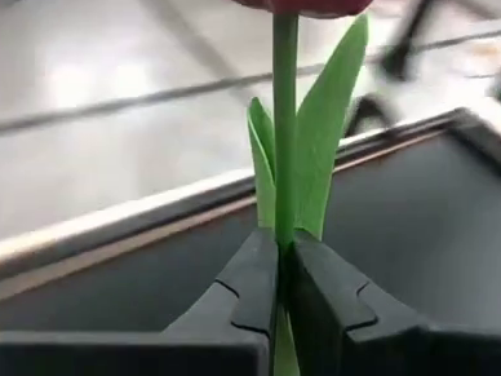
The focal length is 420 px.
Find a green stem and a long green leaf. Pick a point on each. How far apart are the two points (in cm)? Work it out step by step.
Green stem: pixel (286, 21), depth ≈ 8.8 cm
Long green leaf: pixel (320, 123), depth ≈ 11.5 cm
Gap across the image ≈ 2.2 cm
Depth gap = 11.5 - 8.8 = 2.7 cm
Straight-line distance = sqrt(gap across the image^2 + depth gap^2) = sqrt(2.2^2 + 2.7^2) = 3.5 cm
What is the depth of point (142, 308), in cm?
39.7
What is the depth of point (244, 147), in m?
2.024
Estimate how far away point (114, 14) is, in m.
2.780
